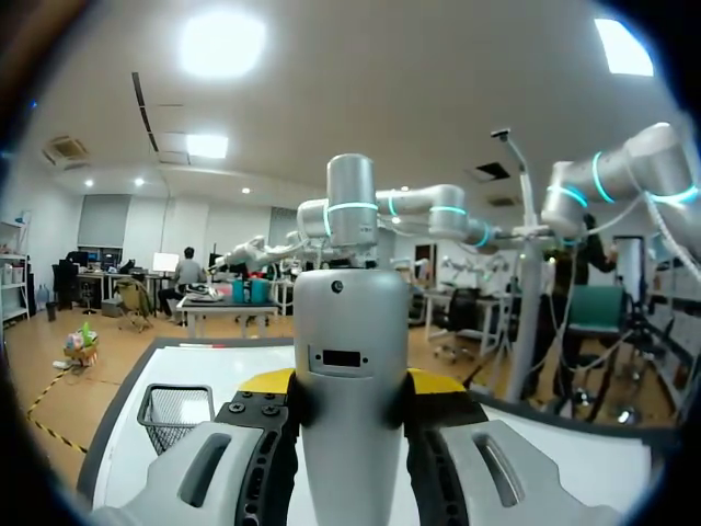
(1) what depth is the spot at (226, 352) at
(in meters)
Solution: About 0.529 m.
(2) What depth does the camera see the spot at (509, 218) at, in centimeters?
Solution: Approximately 391.1 cm.
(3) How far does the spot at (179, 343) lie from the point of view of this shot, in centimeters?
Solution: It's 50.7 cm away.
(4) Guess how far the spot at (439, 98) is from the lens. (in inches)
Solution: It's 62.5 in away.
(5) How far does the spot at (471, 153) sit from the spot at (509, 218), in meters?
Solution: roughly 2.247 m
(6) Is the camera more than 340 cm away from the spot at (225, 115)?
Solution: no
